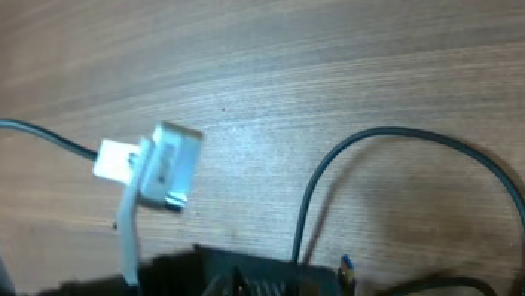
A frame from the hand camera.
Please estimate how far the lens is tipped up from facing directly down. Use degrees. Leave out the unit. 35
